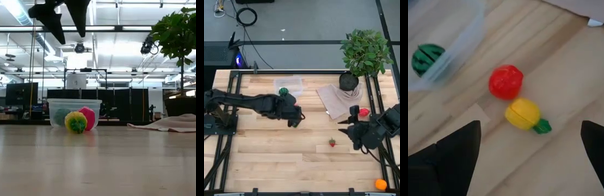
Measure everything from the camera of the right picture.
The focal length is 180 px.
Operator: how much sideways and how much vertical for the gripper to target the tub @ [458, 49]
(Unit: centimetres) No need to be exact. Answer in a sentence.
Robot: That's 12 centimeters to the left and 3 centimeters up.
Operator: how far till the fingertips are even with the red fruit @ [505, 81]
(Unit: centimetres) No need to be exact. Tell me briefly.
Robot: Close to 16 centimeters.
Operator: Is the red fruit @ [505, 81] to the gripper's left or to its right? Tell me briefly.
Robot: The red fruit @ [505, 81]? left.
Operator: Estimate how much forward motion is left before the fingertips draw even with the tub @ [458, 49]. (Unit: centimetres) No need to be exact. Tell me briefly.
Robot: About 23 centimeters, forward only.
